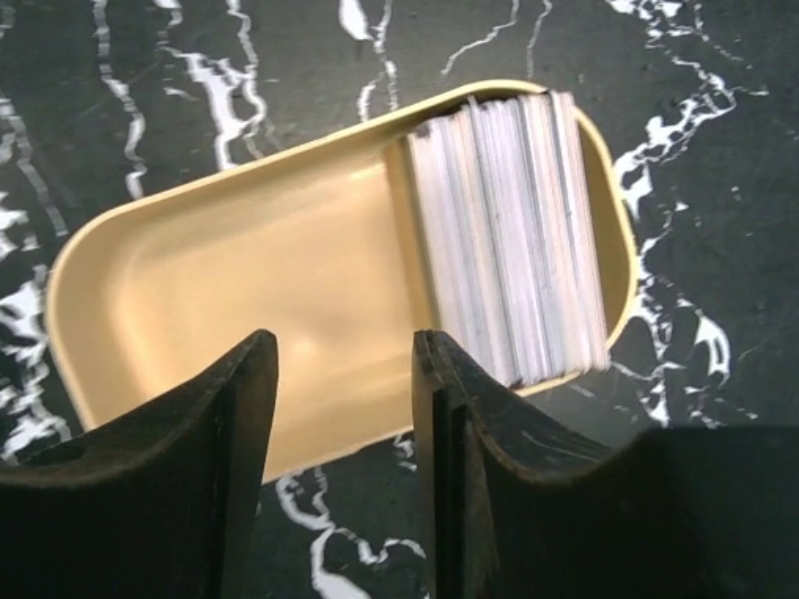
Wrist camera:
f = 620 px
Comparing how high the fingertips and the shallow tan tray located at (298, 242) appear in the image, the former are lower.
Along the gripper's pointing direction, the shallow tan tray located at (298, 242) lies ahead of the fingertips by 7.7 cm.
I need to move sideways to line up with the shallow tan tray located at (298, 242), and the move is 2.1 cm left.
